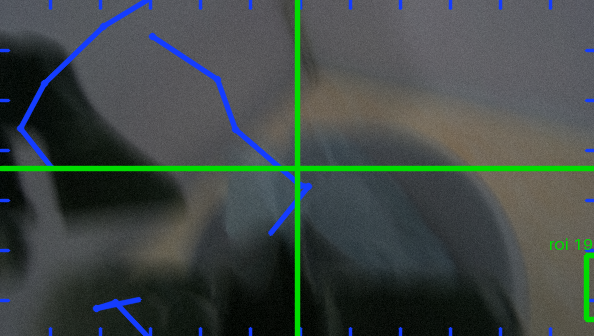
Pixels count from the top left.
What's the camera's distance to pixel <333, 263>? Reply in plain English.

Seen from the camera, pixel <333, 263> lies at a depth of 8.0 centimeters.

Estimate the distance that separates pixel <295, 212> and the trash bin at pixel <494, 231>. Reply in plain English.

Going straight from pixel <295, 212> to the trash bin at pixel <494, 231> covers 15.0 centimeters.

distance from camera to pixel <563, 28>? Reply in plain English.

In this image, the depth of pixel <563, 28> is roughly 43.2 centimeters.

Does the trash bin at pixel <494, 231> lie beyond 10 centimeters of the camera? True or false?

True

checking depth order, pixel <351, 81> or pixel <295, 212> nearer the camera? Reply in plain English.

Between pixel <351, 81> and pixel <295, 212>, the lens is nearest to pixel <295, 212>.

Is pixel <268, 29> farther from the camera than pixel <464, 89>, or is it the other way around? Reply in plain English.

Out of pixel <268, 29> and pixel <464, 89>, the one further from the camera is pixel <268, 29>.

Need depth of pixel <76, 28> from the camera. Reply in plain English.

The depth at pixel <76, 28> is 48.8 centimeters.

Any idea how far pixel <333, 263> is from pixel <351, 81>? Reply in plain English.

In the real scene, pixel <333, 263> and pixel <351, 81> are separated by 76.4 centimeters, point to point.

